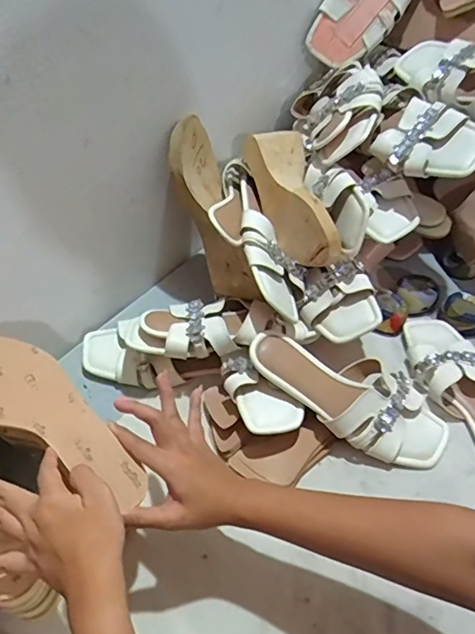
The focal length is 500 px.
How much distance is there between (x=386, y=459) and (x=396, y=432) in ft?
0.108

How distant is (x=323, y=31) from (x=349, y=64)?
2.13 inches

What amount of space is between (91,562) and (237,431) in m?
0.258

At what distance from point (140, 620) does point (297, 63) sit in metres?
0.703

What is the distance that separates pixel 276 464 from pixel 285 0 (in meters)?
0.564

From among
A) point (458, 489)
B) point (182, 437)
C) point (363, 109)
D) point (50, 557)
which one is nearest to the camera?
point (50, 557)

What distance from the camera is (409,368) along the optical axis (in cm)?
63.2

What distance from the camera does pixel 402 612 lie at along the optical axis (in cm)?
47.9

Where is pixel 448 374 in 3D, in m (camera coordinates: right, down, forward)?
(0.252, 0.069, 0.596)

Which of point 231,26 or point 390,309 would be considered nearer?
point 231,26

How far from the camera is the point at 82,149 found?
1.677 feet

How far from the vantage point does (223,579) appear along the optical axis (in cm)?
50.4

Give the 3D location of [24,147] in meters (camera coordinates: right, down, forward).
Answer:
(-0.201, -0.160, 0.471)

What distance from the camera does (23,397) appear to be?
476mm

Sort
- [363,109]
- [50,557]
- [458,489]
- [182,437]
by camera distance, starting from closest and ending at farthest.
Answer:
[50,557] < [182,437] < [458,489] < [363,109]

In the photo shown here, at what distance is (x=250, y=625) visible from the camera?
474 millimetres

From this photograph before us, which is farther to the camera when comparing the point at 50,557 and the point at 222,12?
the point at 222,12

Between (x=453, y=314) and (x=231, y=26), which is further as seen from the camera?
(x=453, y=314)

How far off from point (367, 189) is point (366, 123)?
82 mm

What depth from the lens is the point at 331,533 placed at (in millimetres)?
394

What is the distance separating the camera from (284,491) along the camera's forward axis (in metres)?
0.432

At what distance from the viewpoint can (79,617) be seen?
334 mm

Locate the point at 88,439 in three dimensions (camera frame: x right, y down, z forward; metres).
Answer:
(-0.136, 0.111, 0.455)
